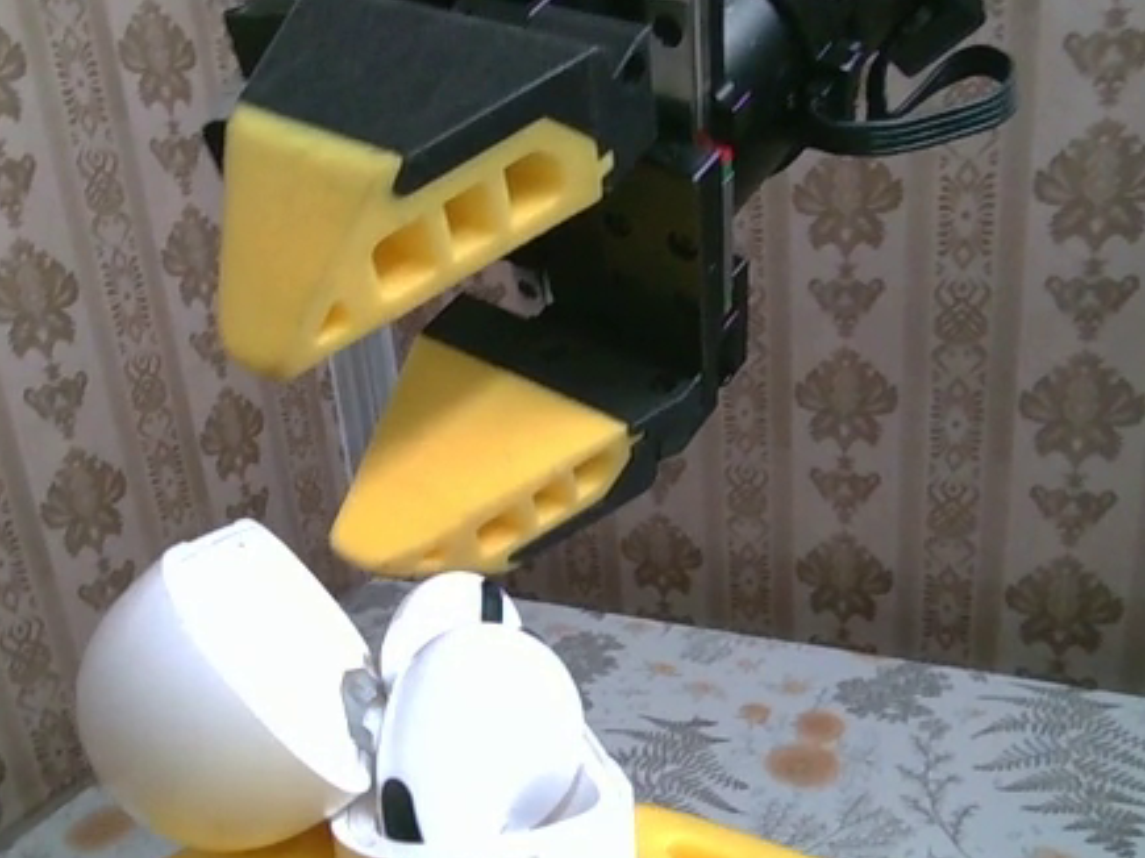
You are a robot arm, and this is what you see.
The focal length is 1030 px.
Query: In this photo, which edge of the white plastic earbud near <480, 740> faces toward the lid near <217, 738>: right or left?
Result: Left
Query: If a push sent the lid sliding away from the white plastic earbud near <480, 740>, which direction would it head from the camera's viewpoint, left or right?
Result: Left
